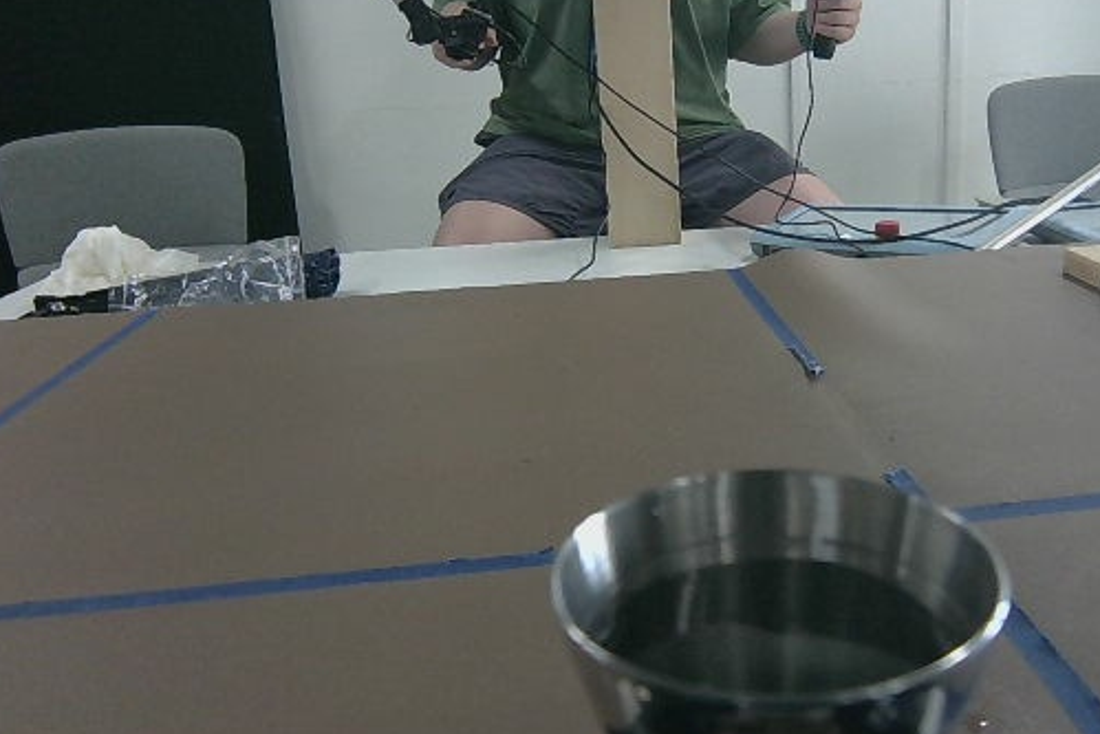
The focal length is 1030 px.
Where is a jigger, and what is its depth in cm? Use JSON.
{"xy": [781, 629], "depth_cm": 20.2}
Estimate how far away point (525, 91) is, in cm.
167.0
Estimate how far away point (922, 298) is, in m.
0.64
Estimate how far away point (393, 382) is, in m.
0.53
